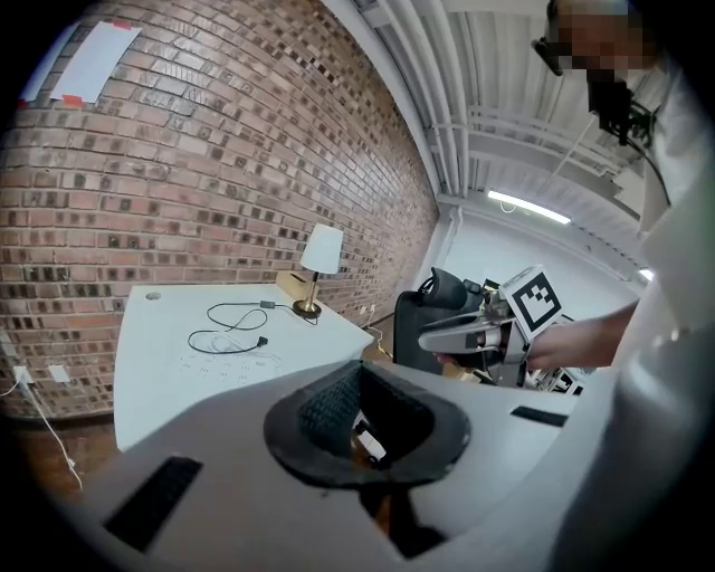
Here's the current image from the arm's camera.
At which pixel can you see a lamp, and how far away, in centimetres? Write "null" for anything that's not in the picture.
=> [321, 251], 62 cm
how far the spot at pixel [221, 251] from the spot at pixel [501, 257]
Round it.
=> I get 397 cm.
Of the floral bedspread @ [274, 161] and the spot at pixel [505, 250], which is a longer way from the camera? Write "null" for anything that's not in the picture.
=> null
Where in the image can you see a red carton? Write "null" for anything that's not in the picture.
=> null
